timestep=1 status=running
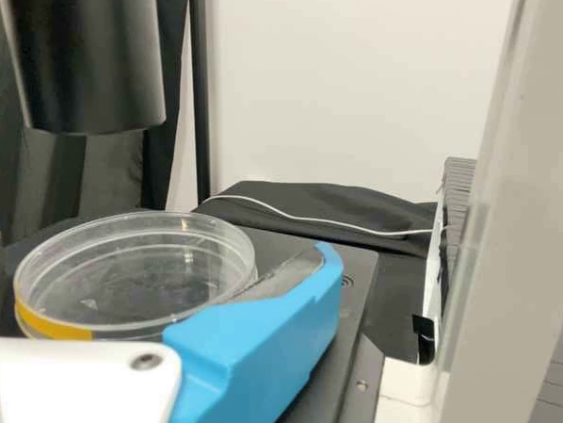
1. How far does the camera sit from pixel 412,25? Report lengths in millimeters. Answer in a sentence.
It's roughly 705 millimetres from the lens.
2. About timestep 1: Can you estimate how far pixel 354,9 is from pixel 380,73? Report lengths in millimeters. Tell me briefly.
About 115 millimetres, straight-line.
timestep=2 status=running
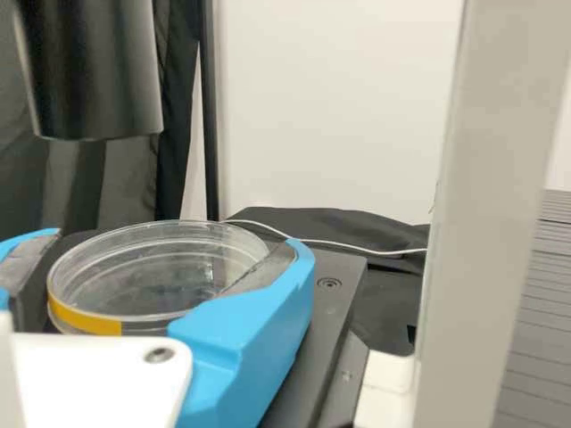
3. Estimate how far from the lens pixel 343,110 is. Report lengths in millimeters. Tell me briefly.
829 millimetres from the camera.
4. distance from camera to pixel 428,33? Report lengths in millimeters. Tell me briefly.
Somewhere near 714 millimetres.
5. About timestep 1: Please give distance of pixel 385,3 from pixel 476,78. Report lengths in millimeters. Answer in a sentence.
My estimate is 195 millimetres.
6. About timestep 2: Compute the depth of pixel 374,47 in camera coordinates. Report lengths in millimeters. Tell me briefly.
756 millimetres.
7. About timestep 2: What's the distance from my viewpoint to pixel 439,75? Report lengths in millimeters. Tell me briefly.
733 millimetres from the camera.
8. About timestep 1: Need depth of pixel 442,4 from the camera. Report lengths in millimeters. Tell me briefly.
672 millimetres from the camera.
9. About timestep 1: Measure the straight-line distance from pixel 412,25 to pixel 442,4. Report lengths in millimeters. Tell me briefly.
Around 53 millimetres.
